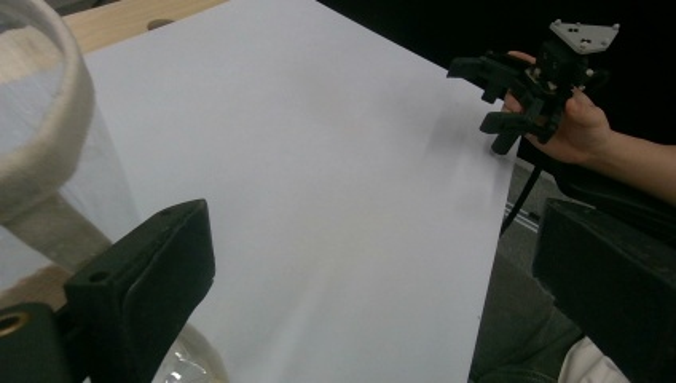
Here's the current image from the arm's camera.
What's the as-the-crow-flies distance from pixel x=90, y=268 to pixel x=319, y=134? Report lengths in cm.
approximately 35.2 cm

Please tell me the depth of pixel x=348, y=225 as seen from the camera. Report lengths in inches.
approximately 13.2 in

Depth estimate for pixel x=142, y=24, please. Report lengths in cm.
approximately 47.0 cm

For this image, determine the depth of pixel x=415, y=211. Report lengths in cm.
approximately 37.2 cm

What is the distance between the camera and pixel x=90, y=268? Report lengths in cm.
approximately 6.0 cm

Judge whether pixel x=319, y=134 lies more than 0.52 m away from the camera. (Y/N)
N

